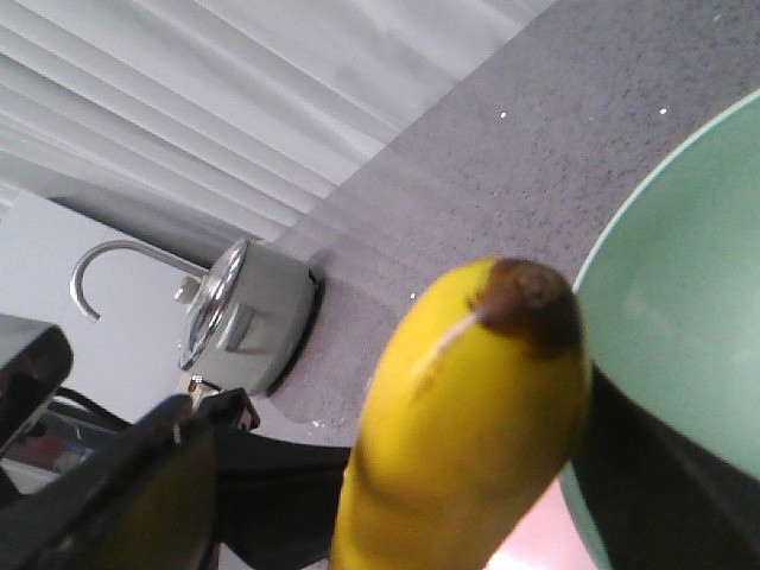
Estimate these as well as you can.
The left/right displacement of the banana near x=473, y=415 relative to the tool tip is 0.5 inches to the right.
